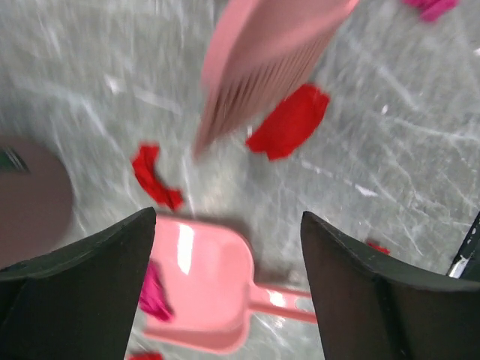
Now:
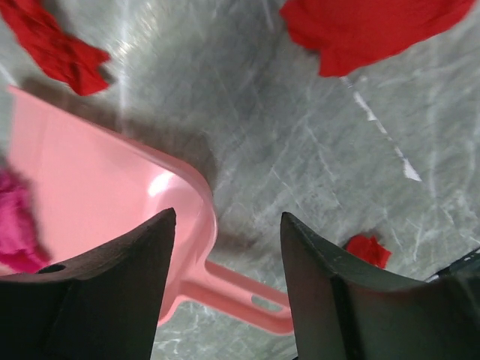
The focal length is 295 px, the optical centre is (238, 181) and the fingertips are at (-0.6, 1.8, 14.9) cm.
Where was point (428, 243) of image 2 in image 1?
[422, 237]
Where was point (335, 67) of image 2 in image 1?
[280, 155]
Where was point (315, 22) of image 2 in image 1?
[262, 141]
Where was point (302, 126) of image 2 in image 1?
[283, 189]
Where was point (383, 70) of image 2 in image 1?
[310, 146]
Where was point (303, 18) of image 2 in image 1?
[255, 142]
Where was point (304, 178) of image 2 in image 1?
[299, 218]
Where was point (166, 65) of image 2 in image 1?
[207, 185]
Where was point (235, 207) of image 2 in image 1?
[267, 249]
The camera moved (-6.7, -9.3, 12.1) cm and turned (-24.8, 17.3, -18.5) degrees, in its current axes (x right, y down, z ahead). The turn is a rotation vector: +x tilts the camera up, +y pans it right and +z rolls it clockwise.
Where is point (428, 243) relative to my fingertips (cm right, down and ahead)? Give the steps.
Match in image 1: (422, 237)
Lens distortion: small
With the camera's turn undone = (422, 237) rotated by (24.8, -17.3, 18.5) degrees = (310, 145)
Disparity in x = 310 − 428 = -118 px
Pixels from centre = 310 − 238 = 72 px
Depth = (focal length × move right − pixels from centre × move ahead) / disparity = (295 × (-6.7) − 72 × 12.1) / (-118) = (-1976.5 − 871.2) / (-118) = -2847.7 / (-118) = 24.1 cm
Right of the camera ≈ 15.7 cm
Down from the camera ≈ 5.1 cm
Offset = (right, down, depth) − fingertips = (15.7, 5.1, 24.1) − (-0.6, 1.8, 14.9) = (16.3, 3.3, 9.2) cm
Is that point where the fingertips would close? no
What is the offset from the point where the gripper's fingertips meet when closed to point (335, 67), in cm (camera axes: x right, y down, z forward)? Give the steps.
Match in image 1: (280, 155)
Lens distortion: small
With the camera's turn undone = (280, 155) rotated by (24.8, -17.3, 18.5) degrees = (220, 16)
Disparity in x = 220 − 335 = -115 px
Pixels from centre = 220 − 238 = -18 px
Depth = (focal length × move right − pixels from centre × move ahead) / disparity = (295 × (-6.7) − (-18) × 12.1) / (-115) = (-1976.5 − (-217.8)) / (-115) = -1758.7 / (-115) = 15.3 cm
Right of the camera = (x − centre x) × depth / focal length = (335 − 238) × 15.3 / 295 = 5.0 cm
Down from the camera = (y − centre y) × depth / focal length = (67 − 181) × 15.3 / 295 = -5.9 cm
Offset = (right, down, depth) − fingertips = (5.0, -5.9, 15.3) − (-0.6, 1.8, 14.9) = (5.6, -7.7, 0.4) cm
Is that point where the fingertips would close? no
